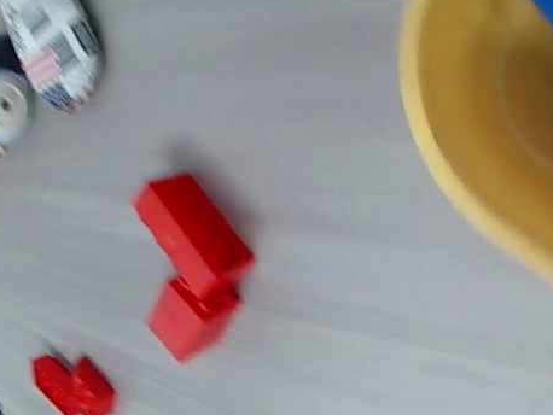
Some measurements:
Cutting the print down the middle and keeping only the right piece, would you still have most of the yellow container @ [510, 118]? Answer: yes
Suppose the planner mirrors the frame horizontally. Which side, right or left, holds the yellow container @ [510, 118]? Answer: left
